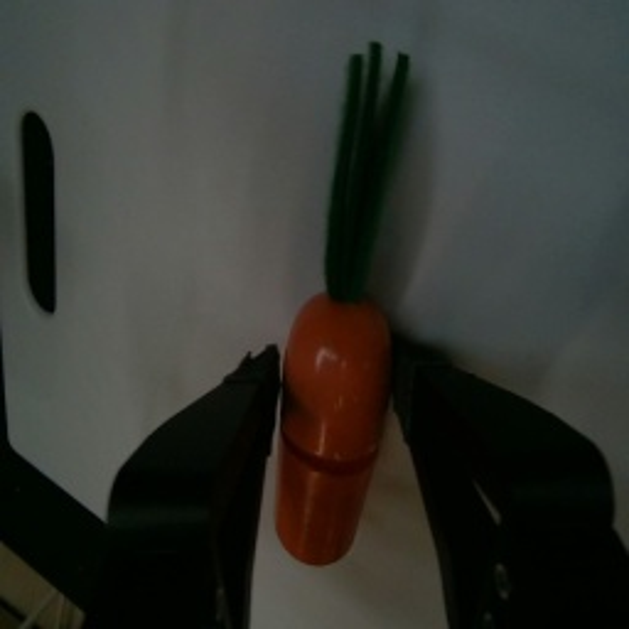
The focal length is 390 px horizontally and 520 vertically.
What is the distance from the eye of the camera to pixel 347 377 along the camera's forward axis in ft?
0.402

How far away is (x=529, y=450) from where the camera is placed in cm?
7.5

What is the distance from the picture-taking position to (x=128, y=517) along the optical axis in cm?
7.0

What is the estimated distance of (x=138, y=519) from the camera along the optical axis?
0.070 m

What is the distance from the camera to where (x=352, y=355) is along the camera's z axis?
0.405 ft

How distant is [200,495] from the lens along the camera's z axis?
70mm

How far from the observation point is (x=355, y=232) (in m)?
0.125
